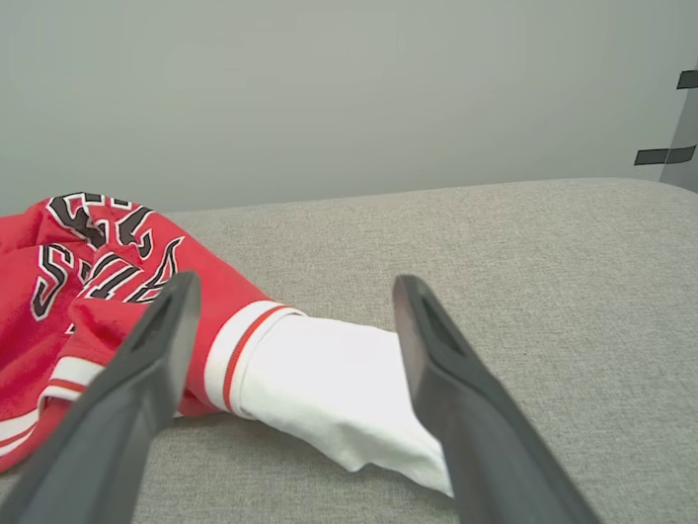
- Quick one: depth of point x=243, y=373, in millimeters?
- 203 mm.
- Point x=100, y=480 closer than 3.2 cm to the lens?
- No.
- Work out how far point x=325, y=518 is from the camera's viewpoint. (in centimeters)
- 20.8 cm.
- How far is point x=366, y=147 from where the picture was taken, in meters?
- 0.628 m.
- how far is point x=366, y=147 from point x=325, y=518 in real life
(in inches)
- 19.4 in.
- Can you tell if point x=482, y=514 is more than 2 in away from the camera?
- Yes.
